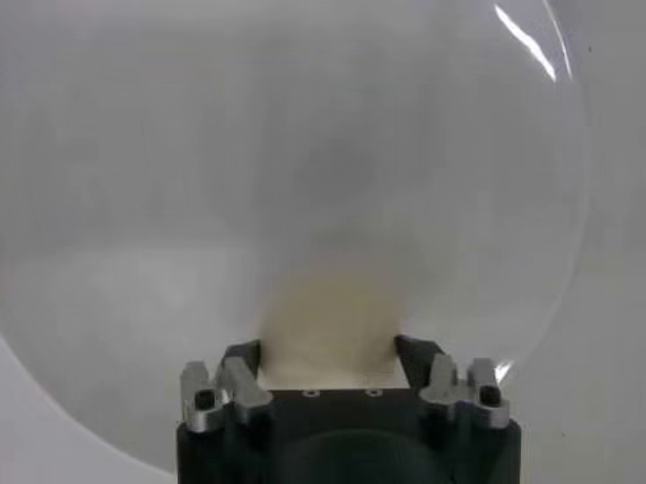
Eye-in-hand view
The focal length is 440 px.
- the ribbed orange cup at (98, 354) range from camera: not visible
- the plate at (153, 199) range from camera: 0.210 m
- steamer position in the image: not in this picture
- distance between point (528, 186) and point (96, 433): 0.269 m
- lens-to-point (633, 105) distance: 0.272 m
